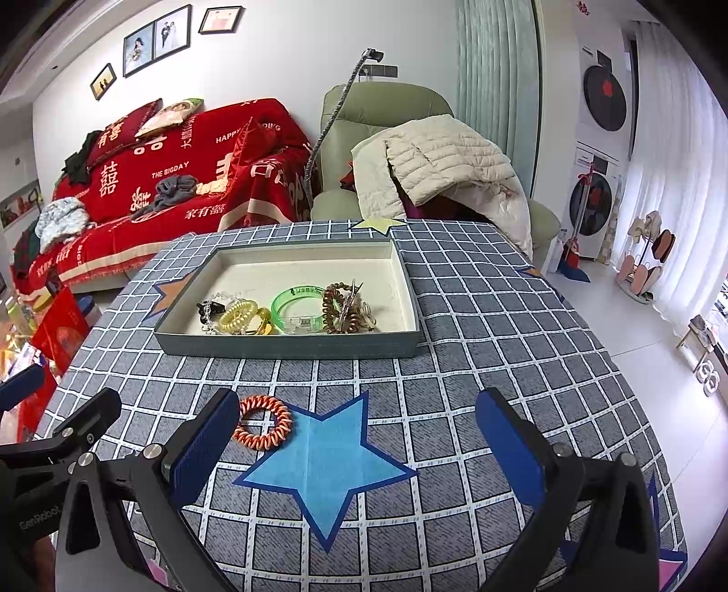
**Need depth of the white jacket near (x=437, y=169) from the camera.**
25.8 inches

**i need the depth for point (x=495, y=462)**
7.1 inches

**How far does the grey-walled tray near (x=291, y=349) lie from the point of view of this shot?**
10.4 inches

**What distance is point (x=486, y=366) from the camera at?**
10.2 inches

